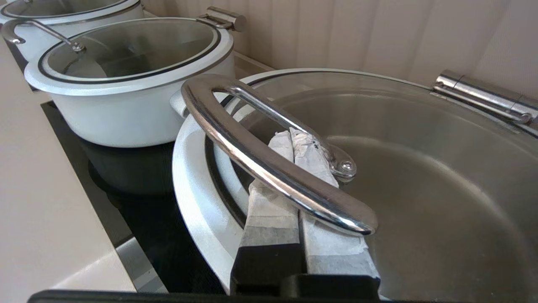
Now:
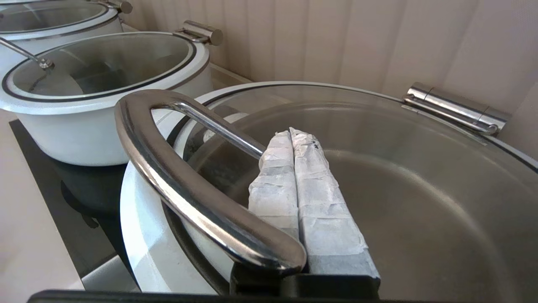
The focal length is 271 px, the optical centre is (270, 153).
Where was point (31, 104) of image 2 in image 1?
[67, 85]
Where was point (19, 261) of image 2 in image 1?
[59, 233]
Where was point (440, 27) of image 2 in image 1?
[475, 13]
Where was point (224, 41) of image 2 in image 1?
[247, 28]
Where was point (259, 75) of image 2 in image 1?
[280, 62]
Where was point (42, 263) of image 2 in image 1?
[79, 235]
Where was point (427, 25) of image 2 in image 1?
[461, 11]
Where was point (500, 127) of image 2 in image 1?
[533, 116]
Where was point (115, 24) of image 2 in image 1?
[137, 10]
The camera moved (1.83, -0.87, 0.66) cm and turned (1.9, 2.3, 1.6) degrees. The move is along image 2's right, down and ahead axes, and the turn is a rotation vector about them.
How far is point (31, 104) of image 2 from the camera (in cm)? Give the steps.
In image 1: (67, 85)
Lens distortion: small
With the camera's turn undone = (67, 85) rotated by (-1.9, -2.3, -1.6) degrees = (49, 98)
Disparity in x = 49 − 31 = 18 px
Pixels from centre = 49 − 270 = -221 px
Depth = (focal length × move right − pixels from centre × move ahead) / disparity = (271 × 1.83 − (-221) × 0.66) / 18 = (495.93 − (-145.86)) / 18 = 641.79 / 18 = 35.7 cm
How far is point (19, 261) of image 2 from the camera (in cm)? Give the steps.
In image 1: (59, 233)
Lens distortion: small
With the camera's turn undone = (59, 233) rotated by (-1.9, -2.3, -1.6) degrees = (41, 252)
Disparity in x = 41 − 19 = 22 px
Pixels from centre = 41 − 270 = -229 px
Depth = (focal length × move right − pixels from centre × move ahead) / disparity = (271 × 1.83 − (-229) × 0.66) / 22 = (495.93 − (-151.14)) / 22 = 647.07 / 22 = 29.4 cm
